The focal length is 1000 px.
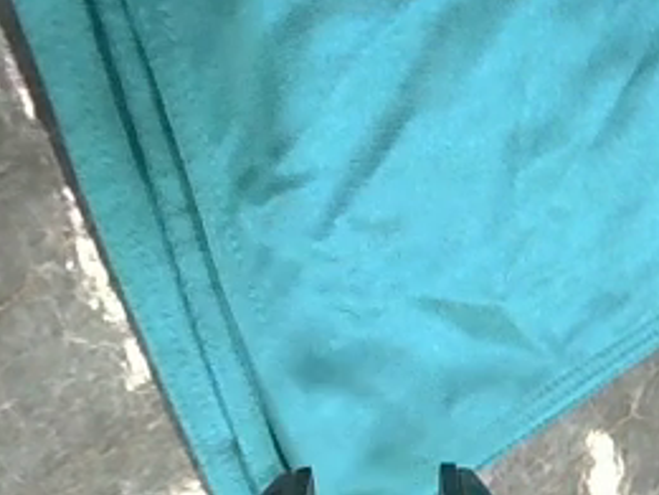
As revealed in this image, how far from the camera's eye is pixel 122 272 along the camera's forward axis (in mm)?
203

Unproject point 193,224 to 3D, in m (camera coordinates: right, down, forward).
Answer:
(-0.027, -0.004, 0.207)

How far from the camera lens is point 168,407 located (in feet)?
0.724

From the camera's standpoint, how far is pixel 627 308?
29.2cm

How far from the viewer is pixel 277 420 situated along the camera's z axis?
23.6cm

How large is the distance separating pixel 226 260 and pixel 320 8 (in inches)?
2.17

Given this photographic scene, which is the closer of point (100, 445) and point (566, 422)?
point (100, 445)

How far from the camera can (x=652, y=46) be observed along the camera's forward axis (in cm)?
26.4

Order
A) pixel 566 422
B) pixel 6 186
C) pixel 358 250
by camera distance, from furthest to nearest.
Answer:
pixel 566 422, pixel 358 250, pixel 6 186

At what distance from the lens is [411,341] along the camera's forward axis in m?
0.252

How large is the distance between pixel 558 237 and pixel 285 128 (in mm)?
93

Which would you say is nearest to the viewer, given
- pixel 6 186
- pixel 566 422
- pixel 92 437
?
pixel 6 186

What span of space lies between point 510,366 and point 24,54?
154 mm

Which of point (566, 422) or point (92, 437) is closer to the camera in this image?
point (92, 437)

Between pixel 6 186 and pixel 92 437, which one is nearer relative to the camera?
pixel 6 186

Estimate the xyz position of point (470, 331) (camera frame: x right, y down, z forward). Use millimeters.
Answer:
(37, 22, 261)

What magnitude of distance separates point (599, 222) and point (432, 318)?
59mm

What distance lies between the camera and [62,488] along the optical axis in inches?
8.36

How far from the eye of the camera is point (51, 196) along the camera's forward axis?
191mm

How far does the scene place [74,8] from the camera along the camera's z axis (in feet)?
0.594

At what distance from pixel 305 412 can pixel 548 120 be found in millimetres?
95

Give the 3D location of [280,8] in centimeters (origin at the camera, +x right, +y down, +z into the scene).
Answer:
(-0.9, -4.6, 20.3)

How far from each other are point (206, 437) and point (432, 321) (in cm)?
6.5
